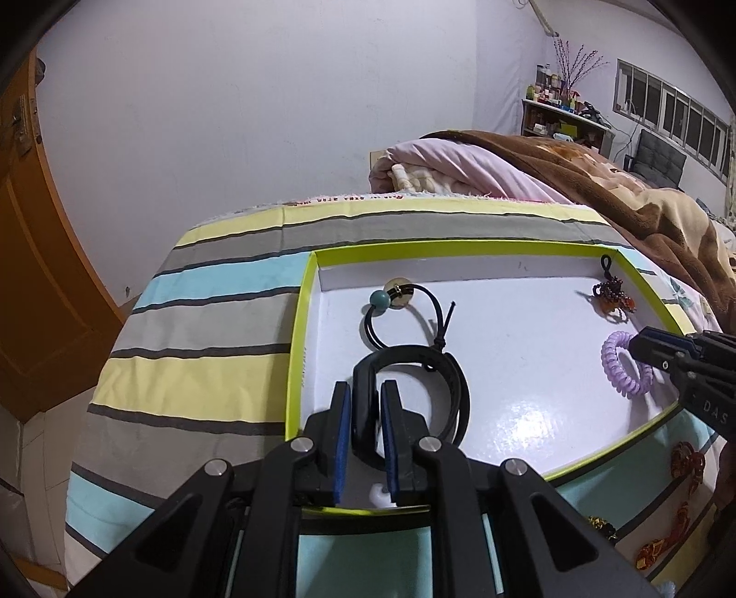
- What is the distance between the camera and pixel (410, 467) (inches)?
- I'd say 2.7 in.
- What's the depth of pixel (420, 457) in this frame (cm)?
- 6.9 cm.
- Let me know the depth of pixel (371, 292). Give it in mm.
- I'd say 193 mm.
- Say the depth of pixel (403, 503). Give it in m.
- It's 0.061 m away.
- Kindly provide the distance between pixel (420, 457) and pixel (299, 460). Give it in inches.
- About 1.3 in.
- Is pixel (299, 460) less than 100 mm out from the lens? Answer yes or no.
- yes
